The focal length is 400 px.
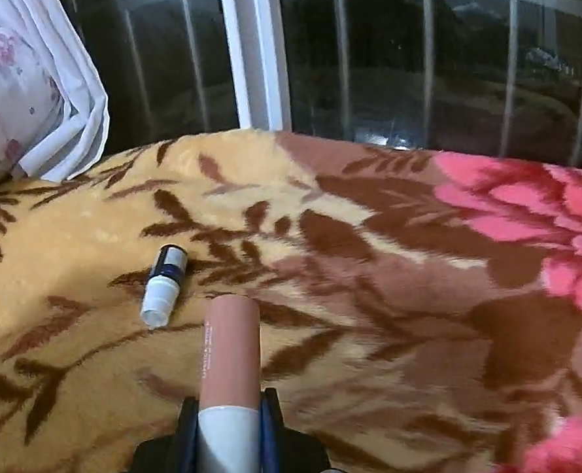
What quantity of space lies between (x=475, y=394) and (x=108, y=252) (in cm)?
30.0

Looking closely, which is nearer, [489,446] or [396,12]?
[489,446]

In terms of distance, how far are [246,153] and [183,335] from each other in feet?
0.725

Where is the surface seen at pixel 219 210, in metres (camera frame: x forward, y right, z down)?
(0.353, -0.063, -0.023)

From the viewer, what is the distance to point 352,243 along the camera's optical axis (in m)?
0.311

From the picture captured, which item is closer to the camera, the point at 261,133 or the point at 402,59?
the point at 261,133

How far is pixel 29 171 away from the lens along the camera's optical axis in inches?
17.97

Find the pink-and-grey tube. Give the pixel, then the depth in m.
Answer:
(229, 412), 0.105 m

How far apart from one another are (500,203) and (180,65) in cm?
48.3

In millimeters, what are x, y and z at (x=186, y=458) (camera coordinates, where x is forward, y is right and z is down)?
(86, -25, 54)

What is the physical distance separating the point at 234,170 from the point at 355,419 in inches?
11.05

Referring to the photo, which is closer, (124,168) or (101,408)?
(101,408)

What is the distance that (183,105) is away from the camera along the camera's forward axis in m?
0.611

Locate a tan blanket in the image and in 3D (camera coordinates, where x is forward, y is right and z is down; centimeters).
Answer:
[44,327], at (24.9, -17.9, 6.2)

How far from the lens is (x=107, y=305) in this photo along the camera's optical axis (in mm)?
269

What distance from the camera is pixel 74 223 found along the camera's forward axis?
1.203 feet

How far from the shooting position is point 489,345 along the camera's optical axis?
0.226 m

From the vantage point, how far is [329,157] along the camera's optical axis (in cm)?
41.6

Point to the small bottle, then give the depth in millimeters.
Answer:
(163,284), 260 millimeters

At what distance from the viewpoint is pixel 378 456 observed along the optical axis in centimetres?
17.2
